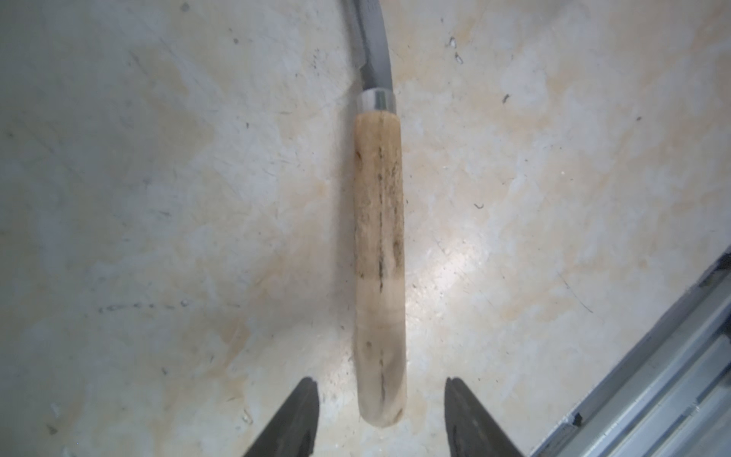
The range from the camera to pixel x=374, y=83 is 11.4 cm.
The vector from pixel x=222, y=420 to pixel x=566, y=283 has a length of 19.4 cm.
Pixel x=566, y=283 and pixel x=183, y=142 differ in depth, and the closer of them is pixel x=183, y=142.
Going straight from pixel x=537, y=193 to pixel x=183, y=142 covers 17.0 cm.
The vector from pixel x=589, y=85 to pixel x=374, y=83 has a length of 11.7 cm.
